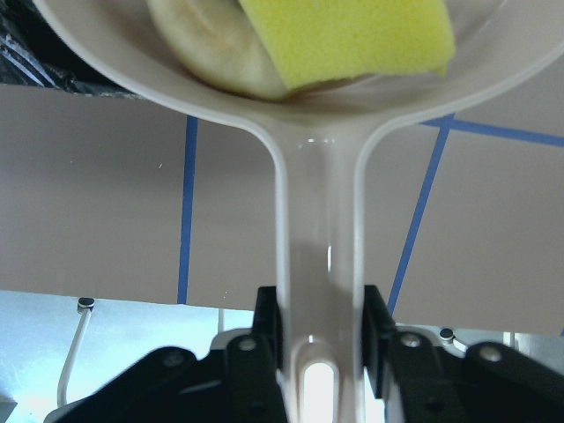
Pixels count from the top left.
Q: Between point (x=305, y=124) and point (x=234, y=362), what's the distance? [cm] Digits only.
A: 7.9
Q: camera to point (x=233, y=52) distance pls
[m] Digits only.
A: 0.166
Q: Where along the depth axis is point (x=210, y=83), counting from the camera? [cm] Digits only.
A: 17.1
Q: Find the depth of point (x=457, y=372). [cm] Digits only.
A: 10.6
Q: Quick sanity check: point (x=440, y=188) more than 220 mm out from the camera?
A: yes
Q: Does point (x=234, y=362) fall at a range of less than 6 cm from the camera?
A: no
